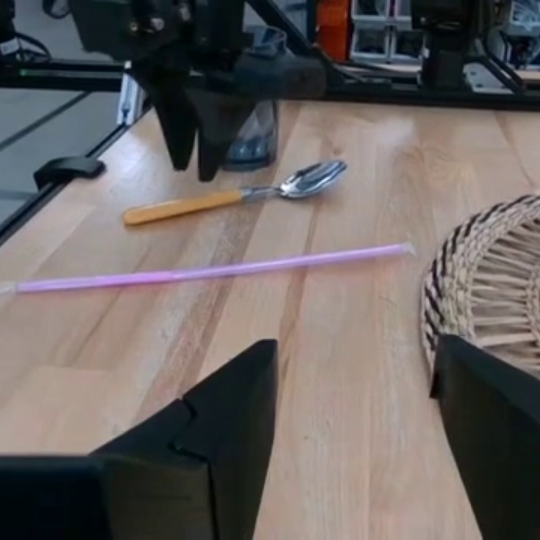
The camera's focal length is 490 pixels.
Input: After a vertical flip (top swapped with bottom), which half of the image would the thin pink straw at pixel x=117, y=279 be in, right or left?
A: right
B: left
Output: B
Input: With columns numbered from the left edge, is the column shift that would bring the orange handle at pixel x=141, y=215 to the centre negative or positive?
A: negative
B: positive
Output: B
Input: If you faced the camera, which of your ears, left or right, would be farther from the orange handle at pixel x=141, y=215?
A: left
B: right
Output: A
